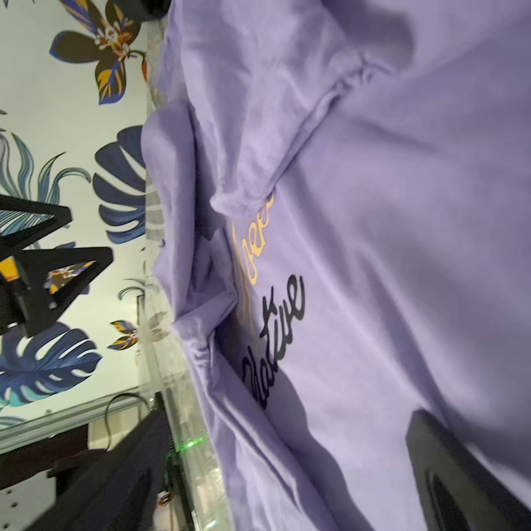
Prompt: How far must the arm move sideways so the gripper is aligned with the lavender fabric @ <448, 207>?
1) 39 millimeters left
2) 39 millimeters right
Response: 2

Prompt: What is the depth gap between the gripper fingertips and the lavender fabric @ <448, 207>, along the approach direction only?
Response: 11 millimeters

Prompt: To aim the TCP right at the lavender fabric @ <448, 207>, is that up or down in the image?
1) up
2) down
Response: 1

